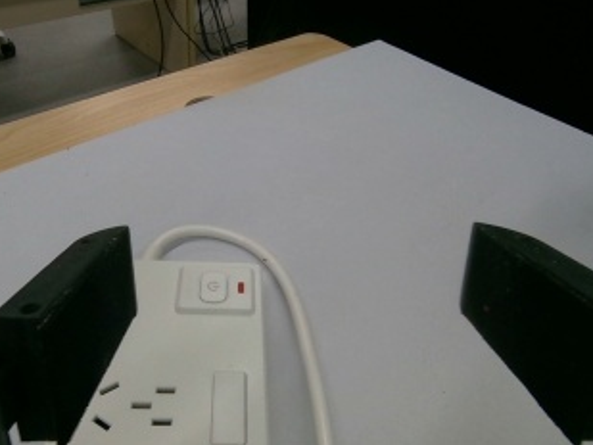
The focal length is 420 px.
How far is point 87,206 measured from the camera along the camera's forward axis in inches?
10.44

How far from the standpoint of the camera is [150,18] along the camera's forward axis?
1.541 m

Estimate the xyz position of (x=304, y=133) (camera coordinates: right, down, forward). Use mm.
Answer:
(6, -77, 362)

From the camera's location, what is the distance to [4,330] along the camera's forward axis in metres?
0.059

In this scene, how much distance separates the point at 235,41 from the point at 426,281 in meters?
1.723

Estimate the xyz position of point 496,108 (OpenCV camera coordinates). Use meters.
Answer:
(0.200, -0.115, 0.442)

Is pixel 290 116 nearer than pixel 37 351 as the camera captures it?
No

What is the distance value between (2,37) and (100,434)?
1.955 metres

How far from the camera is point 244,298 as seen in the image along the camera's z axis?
20.3 centimetres

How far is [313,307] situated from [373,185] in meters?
0.125

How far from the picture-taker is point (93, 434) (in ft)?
0.494

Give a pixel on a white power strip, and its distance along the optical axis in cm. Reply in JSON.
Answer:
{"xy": [189, 374], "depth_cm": 17.4}

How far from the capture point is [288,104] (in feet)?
1.292

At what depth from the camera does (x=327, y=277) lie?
0.255m

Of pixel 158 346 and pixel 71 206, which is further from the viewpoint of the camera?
pixel 71 206

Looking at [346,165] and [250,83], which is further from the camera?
[250,83]

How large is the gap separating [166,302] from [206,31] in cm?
166.6

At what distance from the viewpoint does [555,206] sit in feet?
1.105
